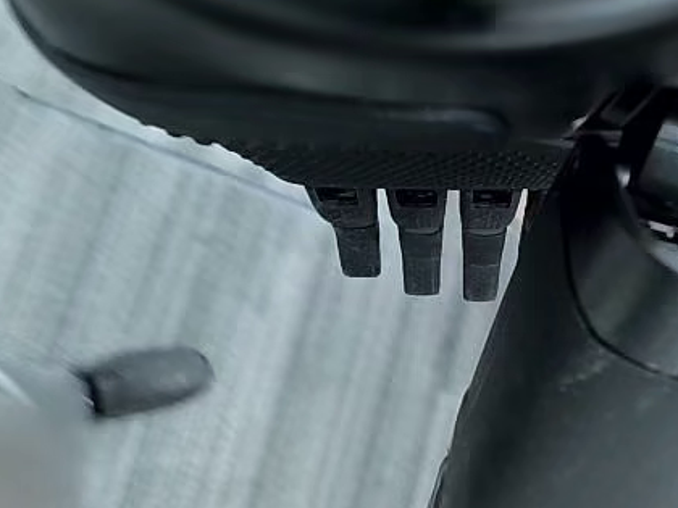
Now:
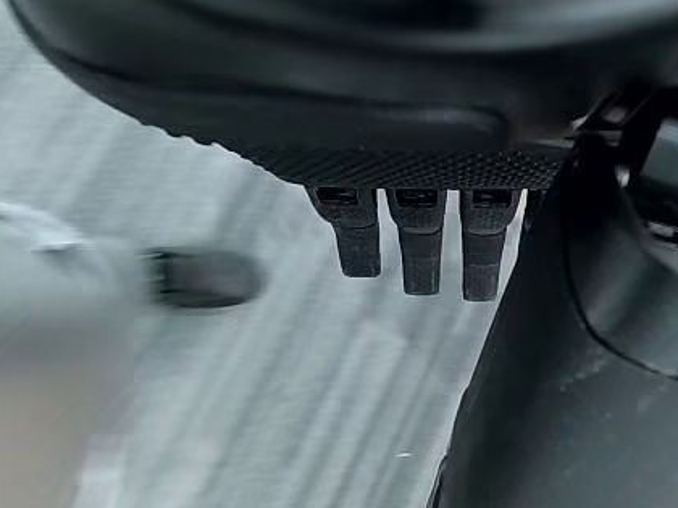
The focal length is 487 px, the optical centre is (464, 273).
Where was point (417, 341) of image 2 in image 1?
hidden
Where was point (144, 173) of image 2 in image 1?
[239, 305]
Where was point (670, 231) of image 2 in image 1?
on the gripper
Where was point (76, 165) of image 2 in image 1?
[182, 315]
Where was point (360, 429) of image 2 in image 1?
hidden
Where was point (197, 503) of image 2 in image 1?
out of view
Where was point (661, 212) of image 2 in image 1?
on the gripper
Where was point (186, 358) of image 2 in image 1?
[307, 460]
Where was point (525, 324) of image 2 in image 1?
on the gripper
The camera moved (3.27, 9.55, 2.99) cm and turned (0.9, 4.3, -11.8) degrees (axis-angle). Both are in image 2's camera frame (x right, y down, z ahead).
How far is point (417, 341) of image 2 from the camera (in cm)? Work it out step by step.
Same point in image 1: hidden, so can't triangulate
Depth by eye ≈ 73.7 cm
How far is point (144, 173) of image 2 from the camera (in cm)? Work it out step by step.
Same point in image 1: (239, 305)
Lens distortion: small
With the camera's turn undone = (239, 305) rotated by (-0.9, -4.3, 11.8) degrees = (190, 262)
Parallax in y = 262 - 173 = 89 px
Pixels from centre = 262 - 273 = -11 px
Depth = (focal length · move down - pixels from centre · move ahead) / parallax = (487 · 9.55 - (-11) · 2.99) / 89 = (4650.85 - (-32.89)) / 89 = 4683.74 / 89 = 52.6 cm
